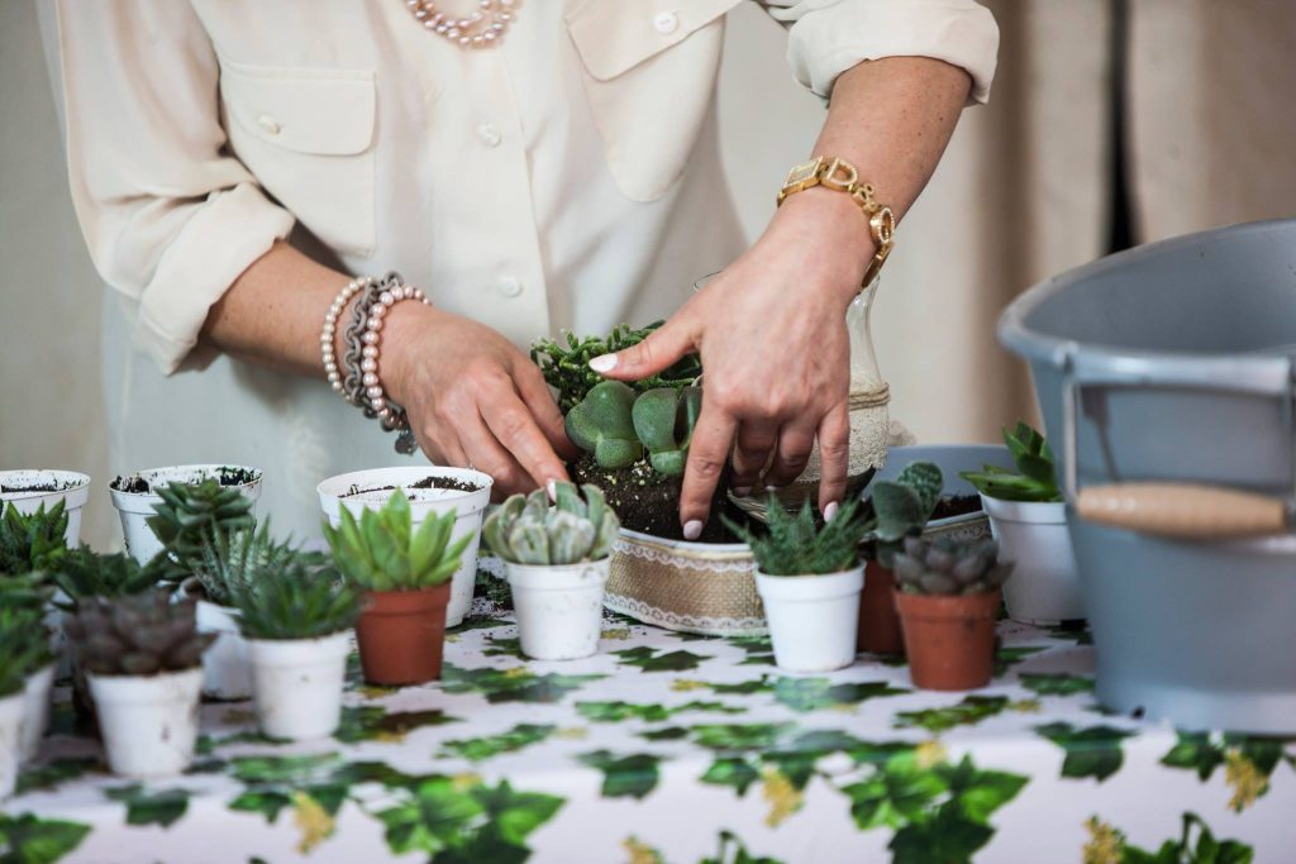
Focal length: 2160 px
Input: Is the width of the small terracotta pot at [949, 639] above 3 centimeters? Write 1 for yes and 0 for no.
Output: 1
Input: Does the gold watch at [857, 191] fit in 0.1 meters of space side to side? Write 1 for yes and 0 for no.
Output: 1
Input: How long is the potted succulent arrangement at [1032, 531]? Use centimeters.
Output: I'd say 10.0 centimeters.
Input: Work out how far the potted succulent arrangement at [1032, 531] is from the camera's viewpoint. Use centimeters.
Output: It's roughly 109.3 centimeters from the lens.
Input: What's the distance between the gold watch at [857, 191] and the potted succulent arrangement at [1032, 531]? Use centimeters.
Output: Around 22.9 centimeters, point to point.
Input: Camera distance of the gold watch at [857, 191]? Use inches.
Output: The depth is 47.4 inches.
